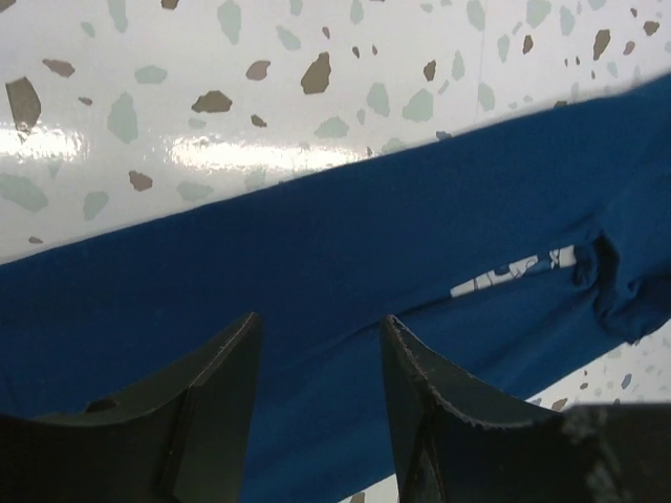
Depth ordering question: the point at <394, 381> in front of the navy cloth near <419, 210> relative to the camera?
yes
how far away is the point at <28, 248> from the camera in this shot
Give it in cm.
18.1 cm
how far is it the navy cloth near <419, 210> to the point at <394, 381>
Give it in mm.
160 mm
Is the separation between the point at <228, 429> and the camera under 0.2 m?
yes
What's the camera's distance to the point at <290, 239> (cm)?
22.5 cm
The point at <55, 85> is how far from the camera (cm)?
17.6 cm
